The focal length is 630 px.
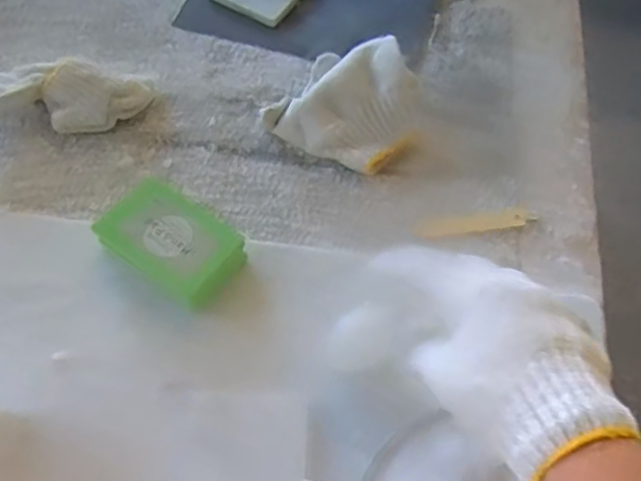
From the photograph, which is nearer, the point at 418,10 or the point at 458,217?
the point at 458,217

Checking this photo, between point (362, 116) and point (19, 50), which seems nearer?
point (362, 116)

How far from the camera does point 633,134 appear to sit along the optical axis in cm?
152.9

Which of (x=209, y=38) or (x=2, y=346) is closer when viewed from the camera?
(x=2, y=346)

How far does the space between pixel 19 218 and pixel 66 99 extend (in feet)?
0.338

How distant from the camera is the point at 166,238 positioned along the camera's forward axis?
44.8cm

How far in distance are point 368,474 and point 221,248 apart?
17.8 centimetres

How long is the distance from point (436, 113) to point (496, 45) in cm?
11.4

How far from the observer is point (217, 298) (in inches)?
17.96

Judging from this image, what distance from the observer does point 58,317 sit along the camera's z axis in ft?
1.484

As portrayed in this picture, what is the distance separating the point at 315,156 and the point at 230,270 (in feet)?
0.428

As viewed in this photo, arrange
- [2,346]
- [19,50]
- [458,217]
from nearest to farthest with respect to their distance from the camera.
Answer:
[2,346] → [458,217] → [19,50]

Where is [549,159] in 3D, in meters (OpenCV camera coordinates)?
(0.193, -0.068, 0.527)

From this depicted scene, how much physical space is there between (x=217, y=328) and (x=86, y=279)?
104 millimetres

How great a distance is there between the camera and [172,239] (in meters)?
0.448

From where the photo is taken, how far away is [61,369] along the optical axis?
43.2cm

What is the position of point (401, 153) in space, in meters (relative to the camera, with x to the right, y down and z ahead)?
(0.067, -0.072, 0.521)

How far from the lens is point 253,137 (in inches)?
21.17

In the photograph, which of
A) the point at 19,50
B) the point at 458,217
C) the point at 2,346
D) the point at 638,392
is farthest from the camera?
the point at 638,392

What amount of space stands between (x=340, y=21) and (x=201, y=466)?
41.2cm

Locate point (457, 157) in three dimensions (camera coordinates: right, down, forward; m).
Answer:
(0.115, -0.069, 0.525)

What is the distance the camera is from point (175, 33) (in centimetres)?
59.3

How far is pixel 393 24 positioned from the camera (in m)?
0.596
